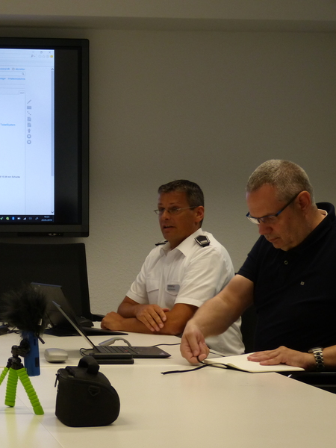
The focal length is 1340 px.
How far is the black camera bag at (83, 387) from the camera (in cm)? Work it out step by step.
Opposite edges: (86, 356), (86, 427)
True size ≈ 15.1 cm
Size in the image = 427 − 356 = 71 px
Distance = focal length × true size ÷ size in the image = 1340 × 15.1 ÷ 71 = 285.0 cm
